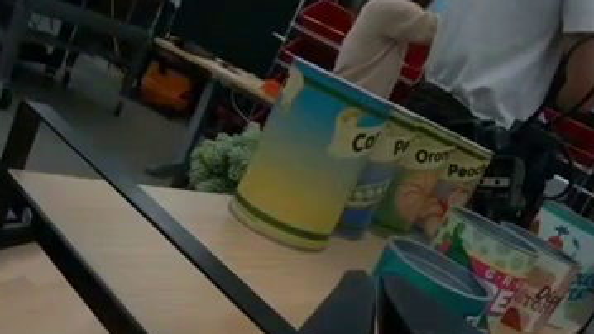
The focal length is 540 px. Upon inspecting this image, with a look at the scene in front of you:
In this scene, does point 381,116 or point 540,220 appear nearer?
point 381,116

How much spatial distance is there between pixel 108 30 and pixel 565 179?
13.311ft

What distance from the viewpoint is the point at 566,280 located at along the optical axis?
1.149 feet

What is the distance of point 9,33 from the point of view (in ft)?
12.75

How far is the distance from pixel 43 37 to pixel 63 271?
4339 mm

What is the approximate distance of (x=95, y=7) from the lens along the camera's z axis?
425.8 centimetres

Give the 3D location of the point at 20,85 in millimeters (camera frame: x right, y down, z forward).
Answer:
(-2084, -609, 4248)

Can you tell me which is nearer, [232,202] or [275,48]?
[232,202]

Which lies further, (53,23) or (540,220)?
(53,23)

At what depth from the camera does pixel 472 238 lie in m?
0.31

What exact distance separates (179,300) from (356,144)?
14.4 centimetres

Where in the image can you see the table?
(199, 240)

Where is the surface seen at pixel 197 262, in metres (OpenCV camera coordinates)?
(-0.030, 0.029, 0.162)

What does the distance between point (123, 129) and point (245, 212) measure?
13.645 feet

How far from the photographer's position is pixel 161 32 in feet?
14.18

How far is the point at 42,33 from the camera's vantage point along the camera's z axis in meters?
4.07

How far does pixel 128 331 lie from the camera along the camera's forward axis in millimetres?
186

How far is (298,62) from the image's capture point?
308mm
